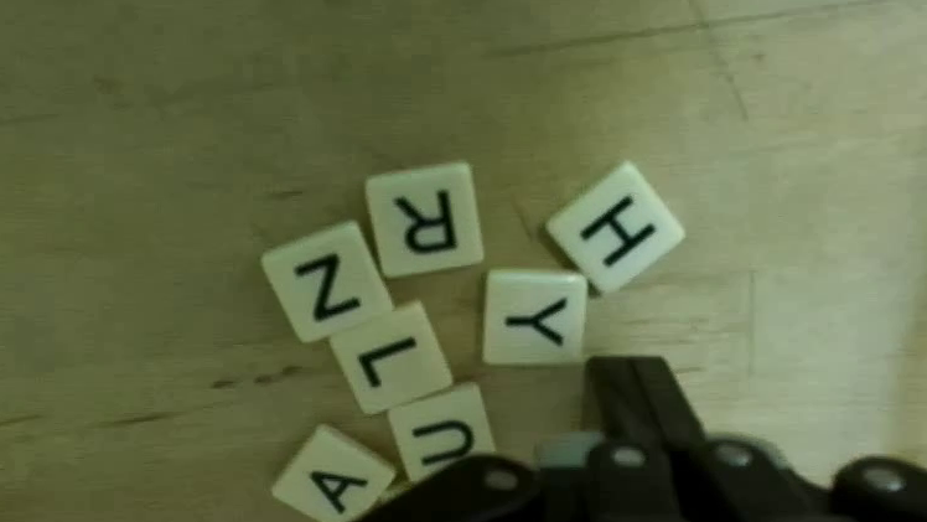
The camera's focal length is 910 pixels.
Measured across, the white tile @ (614, 231) comes to 2 centimeters.
Measured from the camera, the white tile @ (614, 231) is 16 centimeters away.
